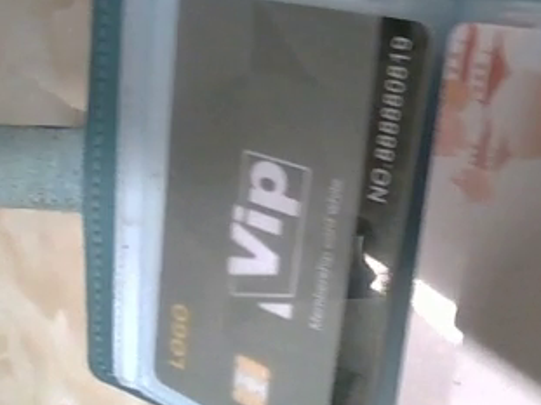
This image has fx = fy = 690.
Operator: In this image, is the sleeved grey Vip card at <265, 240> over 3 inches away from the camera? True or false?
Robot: True.
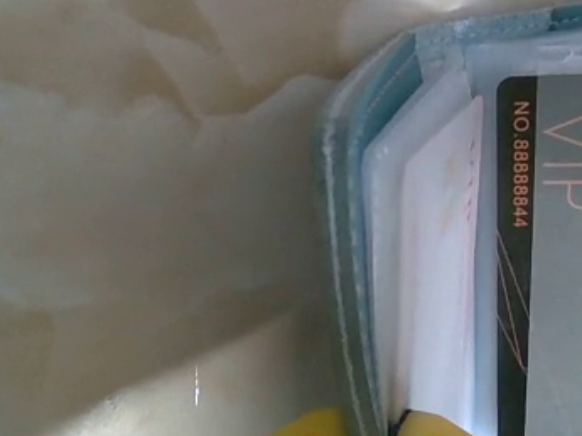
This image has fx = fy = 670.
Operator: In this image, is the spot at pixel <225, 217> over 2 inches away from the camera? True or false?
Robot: True.
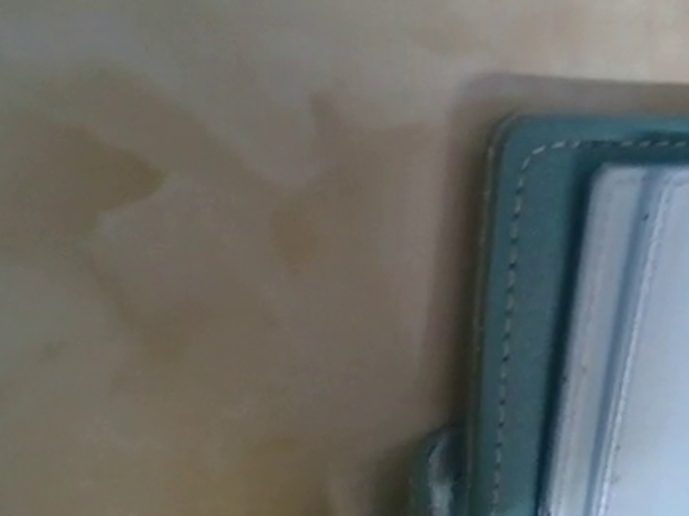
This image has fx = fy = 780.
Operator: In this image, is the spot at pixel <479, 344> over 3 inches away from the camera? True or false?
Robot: True.
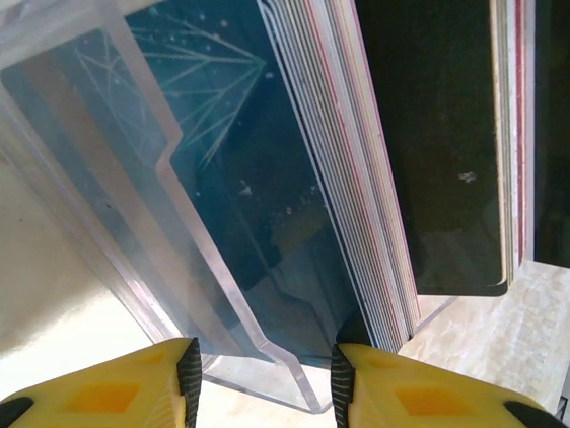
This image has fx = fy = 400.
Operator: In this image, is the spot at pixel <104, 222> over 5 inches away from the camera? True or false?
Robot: False.
